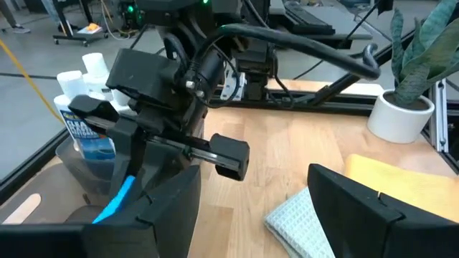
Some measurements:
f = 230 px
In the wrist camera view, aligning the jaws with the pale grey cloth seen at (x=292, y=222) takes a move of 6.8 centimeters to the right and 15.9 centimeters down.
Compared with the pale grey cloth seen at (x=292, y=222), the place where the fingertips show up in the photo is higher.
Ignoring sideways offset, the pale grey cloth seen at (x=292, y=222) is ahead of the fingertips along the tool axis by 14.6 centimeters.
